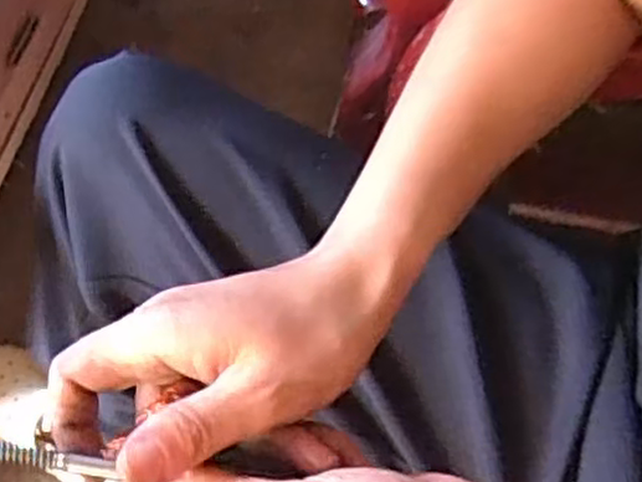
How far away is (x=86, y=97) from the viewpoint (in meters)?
0.49

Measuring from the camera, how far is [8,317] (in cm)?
91.5

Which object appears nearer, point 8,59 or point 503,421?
point 503,421

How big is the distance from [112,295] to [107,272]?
0.02 meters

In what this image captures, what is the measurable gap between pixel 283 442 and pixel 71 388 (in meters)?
0.08

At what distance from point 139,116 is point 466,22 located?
192mm

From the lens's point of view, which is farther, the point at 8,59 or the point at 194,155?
the point at 8,59

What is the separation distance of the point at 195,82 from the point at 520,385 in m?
0.26

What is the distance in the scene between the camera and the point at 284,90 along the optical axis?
1.19 m

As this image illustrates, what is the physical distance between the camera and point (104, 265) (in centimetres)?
50.2

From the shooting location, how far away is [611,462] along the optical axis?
1.527 ft

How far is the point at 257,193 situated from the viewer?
477 mm

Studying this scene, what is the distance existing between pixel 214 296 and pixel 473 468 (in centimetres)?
23.7

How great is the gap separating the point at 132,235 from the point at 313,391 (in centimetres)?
22.2

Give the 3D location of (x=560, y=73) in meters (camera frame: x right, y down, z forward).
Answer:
(0.103, -0.075, 0.388)

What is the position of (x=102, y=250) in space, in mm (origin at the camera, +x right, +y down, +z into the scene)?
(-136, 6, 497)

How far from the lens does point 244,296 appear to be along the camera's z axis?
0.30m

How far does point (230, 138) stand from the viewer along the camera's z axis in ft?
1.59

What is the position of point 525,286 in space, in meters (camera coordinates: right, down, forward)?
(0.112, 0.024, 0.501)

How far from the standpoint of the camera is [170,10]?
1.23m
